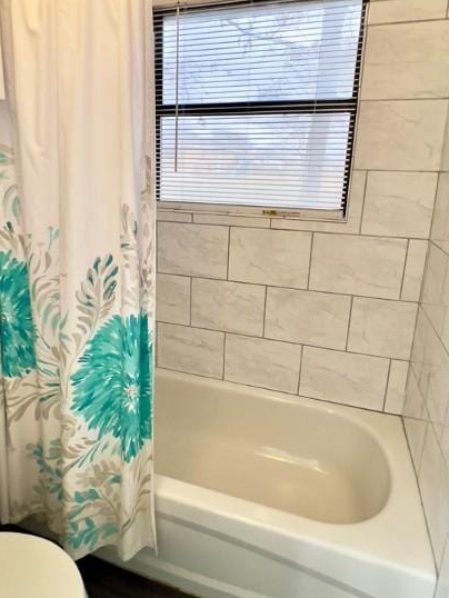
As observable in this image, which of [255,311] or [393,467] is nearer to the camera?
[393,467]

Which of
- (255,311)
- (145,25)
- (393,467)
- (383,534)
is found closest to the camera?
(145,25)

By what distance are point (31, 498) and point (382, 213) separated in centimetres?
173

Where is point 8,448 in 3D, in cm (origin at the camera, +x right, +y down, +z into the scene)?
(-76, 52, 144)

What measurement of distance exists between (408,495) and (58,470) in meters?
1.18

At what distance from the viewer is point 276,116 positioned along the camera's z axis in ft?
5.66

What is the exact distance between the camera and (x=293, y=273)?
1.84 meters

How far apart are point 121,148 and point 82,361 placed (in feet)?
2.05

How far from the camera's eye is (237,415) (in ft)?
6.82

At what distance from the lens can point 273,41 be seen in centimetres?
165

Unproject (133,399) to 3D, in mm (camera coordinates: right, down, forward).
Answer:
(-279, 302, 1262)

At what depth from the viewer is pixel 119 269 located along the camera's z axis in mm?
1141

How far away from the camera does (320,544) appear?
1283mm

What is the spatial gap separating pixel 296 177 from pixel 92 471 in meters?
1.38

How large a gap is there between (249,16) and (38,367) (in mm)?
1621

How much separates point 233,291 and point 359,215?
0.64m

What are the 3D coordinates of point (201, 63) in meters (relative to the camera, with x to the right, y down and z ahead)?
(-0.10, -1.05, 1.75)

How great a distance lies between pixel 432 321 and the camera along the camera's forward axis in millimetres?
1485

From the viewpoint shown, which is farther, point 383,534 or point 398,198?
point 398,198

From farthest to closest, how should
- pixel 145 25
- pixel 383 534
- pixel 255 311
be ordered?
pixel 255 311 > pixel 383 534 > pixel 145 25

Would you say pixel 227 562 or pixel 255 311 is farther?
pixel 255 311

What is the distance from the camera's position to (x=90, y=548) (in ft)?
4.63

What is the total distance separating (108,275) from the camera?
1150 mm
